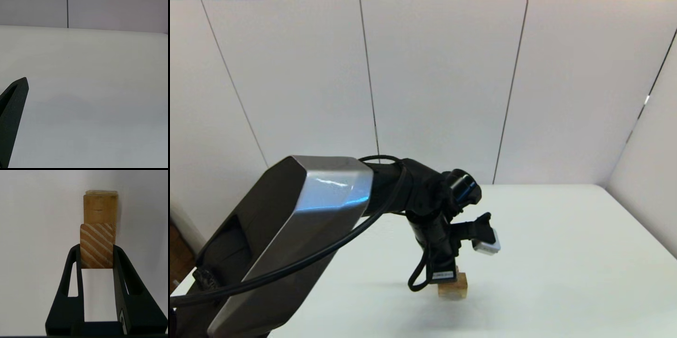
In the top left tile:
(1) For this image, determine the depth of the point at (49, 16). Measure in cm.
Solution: 66.8cm.
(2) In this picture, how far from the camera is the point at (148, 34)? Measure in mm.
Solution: 655mm.
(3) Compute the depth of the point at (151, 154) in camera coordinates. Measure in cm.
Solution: 28.9cm.
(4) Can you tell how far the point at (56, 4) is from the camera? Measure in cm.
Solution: 64.2cm.
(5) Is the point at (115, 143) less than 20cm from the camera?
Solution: Nope.
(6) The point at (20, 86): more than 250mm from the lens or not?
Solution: Nope.
